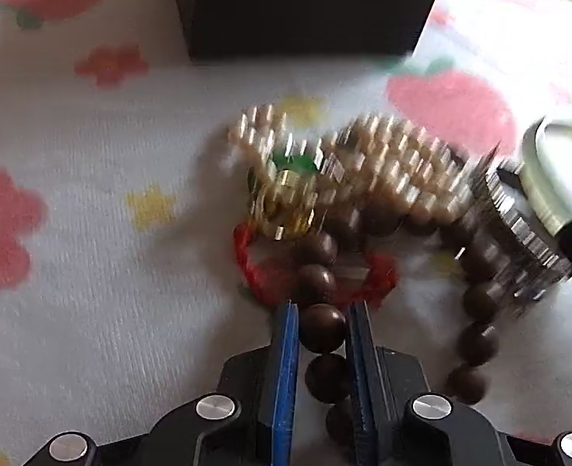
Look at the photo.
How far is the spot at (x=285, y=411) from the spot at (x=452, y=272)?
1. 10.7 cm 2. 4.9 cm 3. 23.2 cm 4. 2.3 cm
1
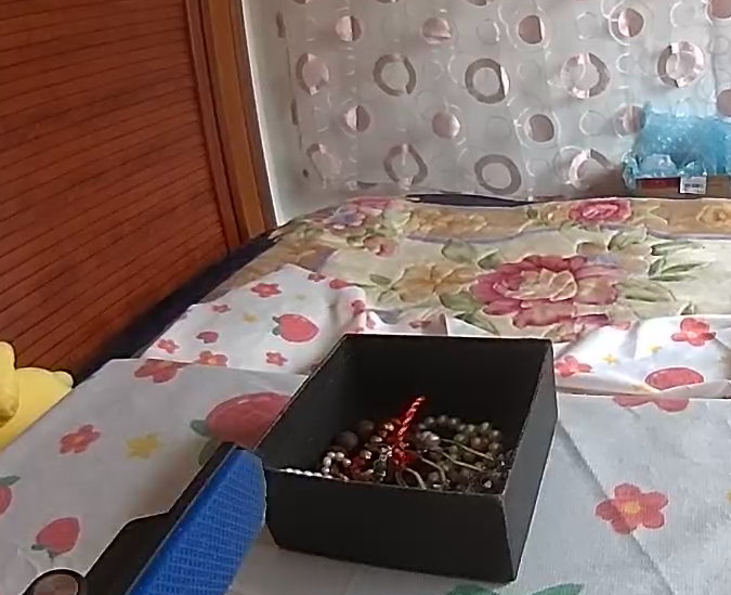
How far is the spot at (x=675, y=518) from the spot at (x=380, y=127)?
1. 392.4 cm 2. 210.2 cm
2
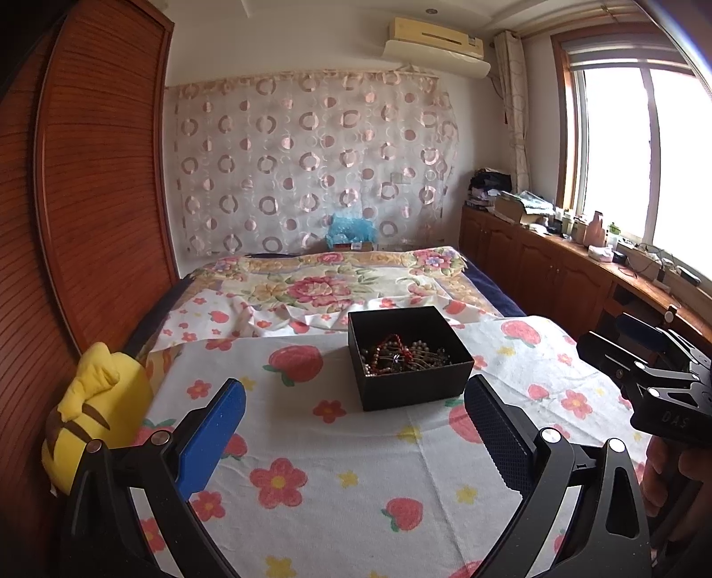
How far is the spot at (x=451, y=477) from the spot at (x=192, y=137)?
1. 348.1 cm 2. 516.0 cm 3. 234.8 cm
3
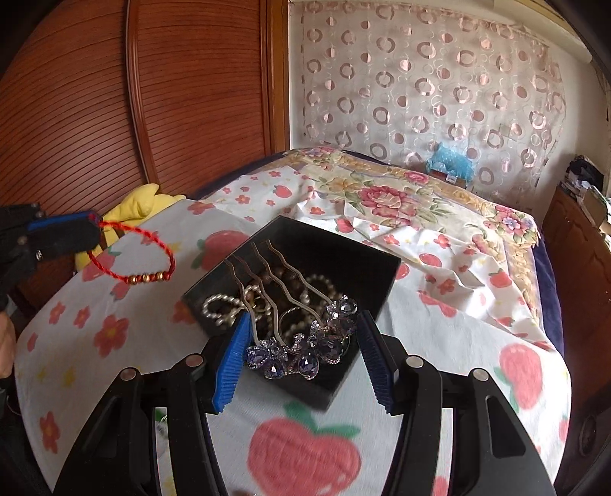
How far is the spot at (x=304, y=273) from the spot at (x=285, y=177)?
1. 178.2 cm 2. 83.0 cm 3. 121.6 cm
2
